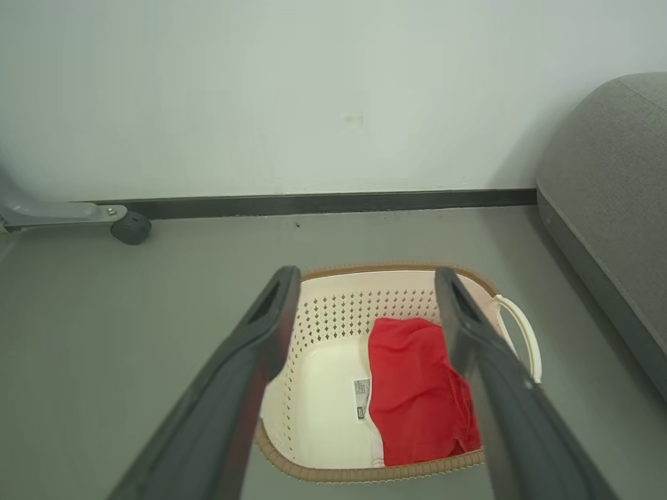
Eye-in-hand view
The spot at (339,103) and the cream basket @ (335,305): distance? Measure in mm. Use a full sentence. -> distance from the spot at (339,103) to the cream basket @ (335,305) is roughly 348 millimetres
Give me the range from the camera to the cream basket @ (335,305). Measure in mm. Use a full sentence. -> Measured from the camera, the cream basket @ (335,305) is 481 millimetres away.
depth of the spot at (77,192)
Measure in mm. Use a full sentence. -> The distance between the camera and the spot at (77,192) comes out to 675 millimetres.
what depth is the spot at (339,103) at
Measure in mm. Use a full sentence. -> In camera coordinates, the spot at (339,103) has a depth of 590 millimetres.
